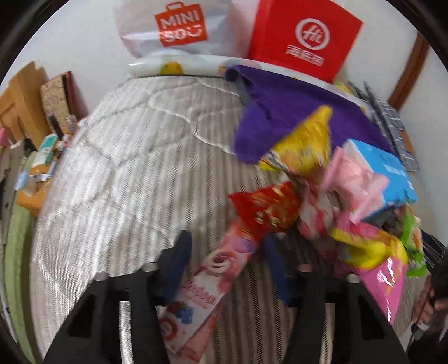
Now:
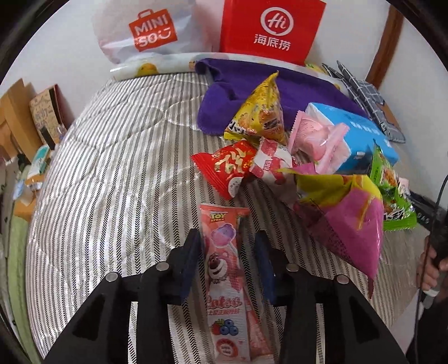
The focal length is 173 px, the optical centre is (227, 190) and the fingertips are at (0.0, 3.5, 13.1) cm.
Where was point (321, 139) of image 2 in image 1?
[361, 187]
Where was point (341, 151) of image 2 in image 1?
[376, 201]
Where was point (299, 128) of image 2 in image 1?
[339, 170]
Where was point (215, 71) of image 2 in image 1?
[248, 82]
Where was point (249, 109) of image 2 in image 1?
[298, 148]
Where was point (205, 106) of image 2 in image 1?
[243, 129]
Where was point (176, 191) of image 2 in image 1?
[210, 232]
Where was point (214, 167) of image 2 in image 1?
[255, 215]
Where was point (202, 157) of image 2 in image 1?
[242, 198]
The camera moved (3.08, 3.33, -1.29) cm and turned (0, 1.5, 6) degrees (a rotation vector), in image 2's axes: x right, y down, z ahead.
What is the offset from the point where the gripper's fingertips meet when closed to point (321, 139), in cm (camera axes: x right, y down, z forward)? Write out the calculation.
Same point in image 1: (361, 187)
Lens distortion: too large to triangulate
Depth ~ 13.8 cm
Right of the camera ~ 8.8 cm
Down from the camera ~ -4.8 cm
From the fingertips = (right, down, depth) - fingertips = (8.8, -4.8, 13.8) - (0.0, 3.5, 13.1) = (8.8, -8.3, 0.7) cm
Would closing now pinch that exact spot? no
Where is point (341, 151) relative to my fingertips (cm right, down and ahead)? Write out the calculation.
Same point in image 1: (376, 201)
Lens distortion: too large to triangulate
Depth ~ 13.6 cm
Right of the camera ~ 11.0 cm
Down from the camera ~ -3.8 cm
From the fingertips = (right, down, depth) - fingertips = (11.0, -3.8, 13.6) - (0.0, 3.5, 13.1) = (11.0, -7.3, 0.5) cm
Would closing now pinch that exact spot? no
